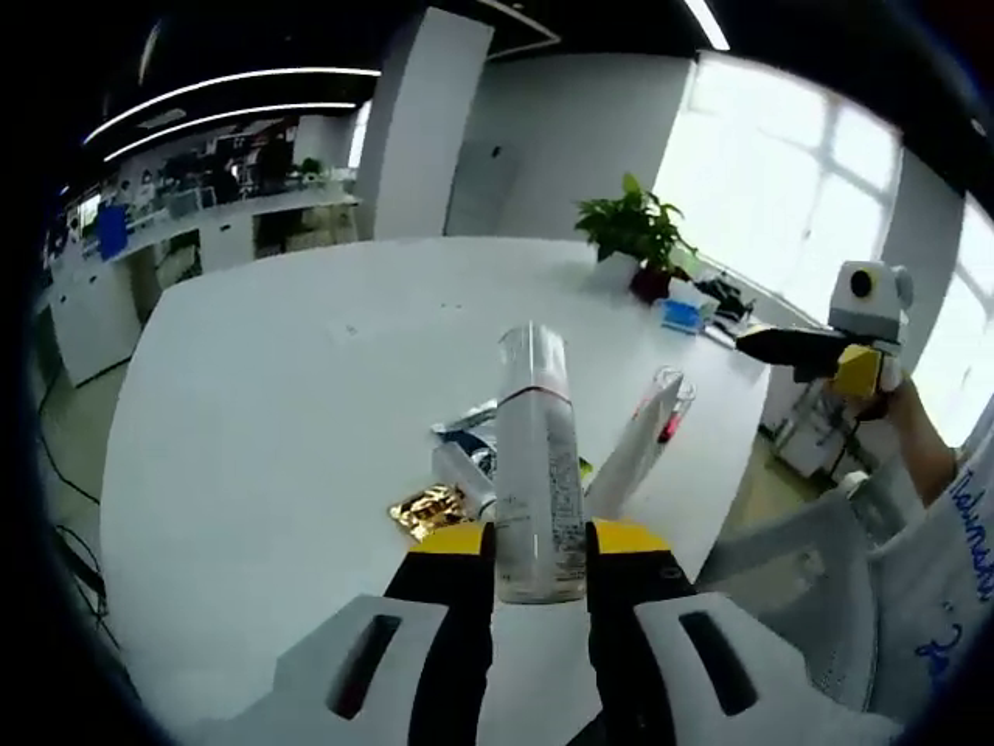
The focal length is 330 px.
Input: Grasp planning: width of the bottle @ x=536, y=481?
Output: About 3.0 cm.
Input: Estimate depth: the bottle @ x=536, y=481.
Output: About 11.3 cm.
